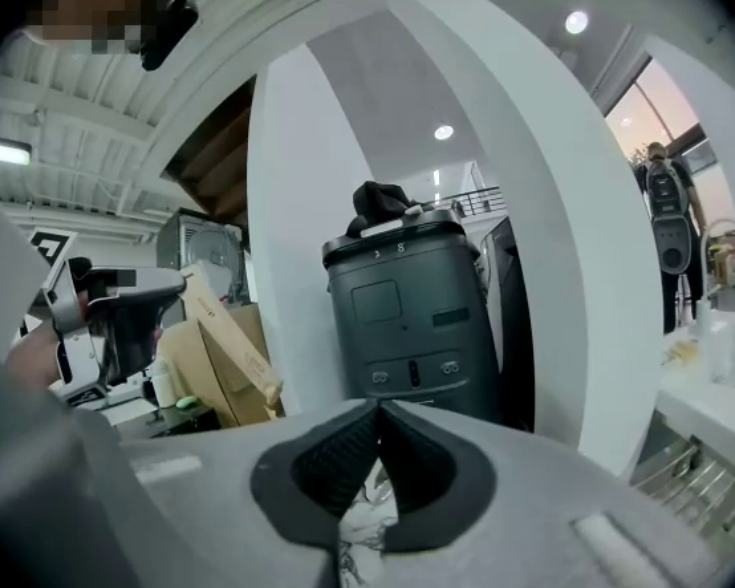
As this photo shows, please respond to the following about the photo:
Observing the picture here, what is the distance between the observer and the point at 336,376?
3.035ft

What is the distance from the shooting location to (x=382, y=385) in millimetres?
637

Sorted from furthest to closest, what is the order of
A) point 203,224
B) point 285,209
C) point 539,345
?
point 203,224, point 285,209, point 539,345

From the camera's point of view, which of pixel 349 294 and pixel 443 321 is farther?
pixel 349 294

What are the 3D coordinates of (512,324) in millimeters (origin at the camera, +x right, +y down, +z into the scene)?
(646, 134, 765)

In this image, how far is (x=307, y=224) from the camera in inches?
38.40

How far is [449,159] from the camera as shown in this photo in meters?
5.395

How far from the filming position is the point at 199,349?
0.535 metres

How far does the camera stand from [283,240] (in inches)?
30.56

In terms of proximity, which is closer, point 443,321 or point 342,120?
point 443,321

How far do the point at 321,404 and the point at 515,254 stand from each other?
39.11 inches

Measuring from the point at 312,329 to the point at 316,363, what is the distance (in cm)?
14.2

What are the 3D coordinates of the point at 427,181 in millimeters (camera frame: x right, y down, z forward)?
(1918, -3677, 5885)

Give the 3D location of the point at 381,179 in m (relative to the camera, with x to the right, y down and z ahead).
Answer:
(0.421, -3.718, 6.051)

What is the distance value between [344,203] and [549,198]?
151.2 cm

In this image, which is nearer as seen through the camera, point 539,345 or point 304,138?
point 539,345

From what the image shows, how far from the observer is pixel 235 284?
1410mm

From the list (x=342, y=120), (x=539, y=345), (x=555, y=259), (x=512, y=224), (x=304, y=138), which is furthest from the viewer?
(x=342, y=120)

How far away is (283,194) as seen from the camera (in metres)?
0.822

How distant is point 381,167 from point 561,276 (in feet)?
21.564

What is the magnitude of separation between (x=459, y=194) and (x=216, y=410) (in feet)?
23.095

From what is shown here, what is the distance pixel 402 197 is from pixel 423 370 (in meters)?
0.692

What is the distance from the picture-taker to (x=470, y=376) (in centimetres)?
55.7
